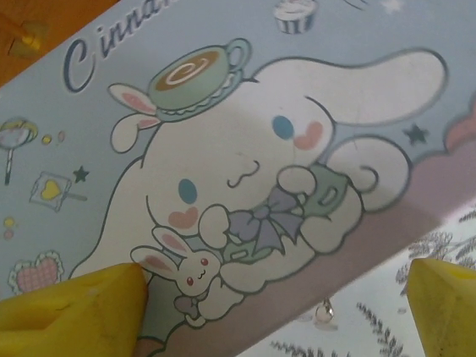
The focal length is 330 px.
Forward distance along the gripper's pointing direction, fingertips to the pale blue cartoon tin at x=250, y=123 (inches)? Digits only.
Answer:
0.8
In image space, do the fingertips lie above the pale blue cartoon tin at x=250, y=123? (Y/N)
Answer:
N
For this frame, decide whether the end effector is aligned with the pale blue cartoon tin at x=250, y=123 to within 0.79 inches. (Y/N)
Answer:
N
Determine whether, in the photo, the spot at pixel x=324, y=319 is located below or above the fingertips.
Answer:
below
